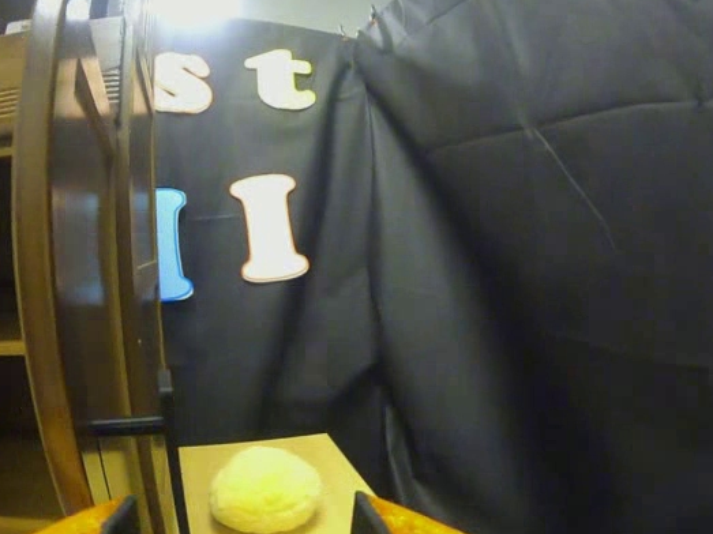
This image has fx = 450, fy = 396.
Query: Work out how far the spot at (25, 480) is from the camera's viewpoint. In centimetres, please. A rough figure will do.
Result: 46 centimetres
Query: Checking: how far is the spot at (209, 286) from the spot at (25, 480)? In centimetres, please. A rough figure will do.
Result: 79 centimetres
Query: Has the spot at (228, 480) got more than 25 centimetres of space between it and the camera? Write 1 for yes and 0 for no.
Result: 1
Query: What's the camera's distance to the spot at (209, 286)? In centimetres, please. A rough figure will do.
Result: 118 centimetres
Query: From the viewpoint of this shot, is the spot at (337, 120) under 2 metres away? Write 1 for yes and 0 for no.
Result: 1
